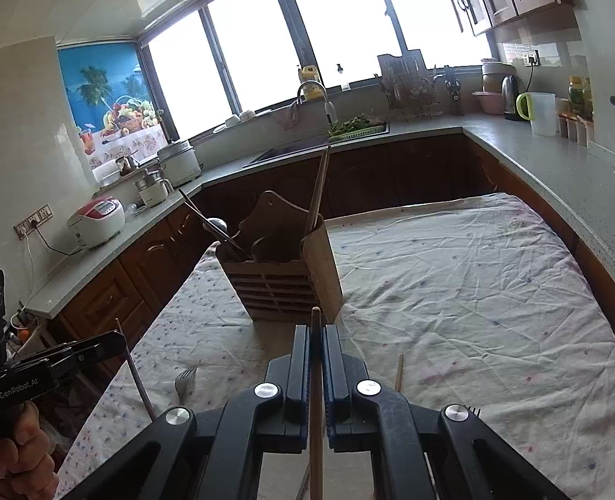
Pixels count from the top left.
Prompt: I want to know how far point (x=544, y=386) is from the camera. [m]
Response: about 0.196 meters

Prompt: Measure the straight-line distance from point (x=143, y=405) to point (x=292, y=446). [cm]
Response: about 40.8 centimeters

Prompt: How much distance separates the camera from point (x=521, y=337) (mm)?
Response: about 259 millimeters

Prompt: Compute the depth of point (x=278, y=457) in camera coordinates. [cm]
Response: about 23.9 centimeters

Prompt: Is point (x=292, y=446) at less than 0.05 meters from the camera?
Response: no

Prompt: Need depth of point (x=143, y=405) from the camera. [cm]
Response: about 33.6 centimeters

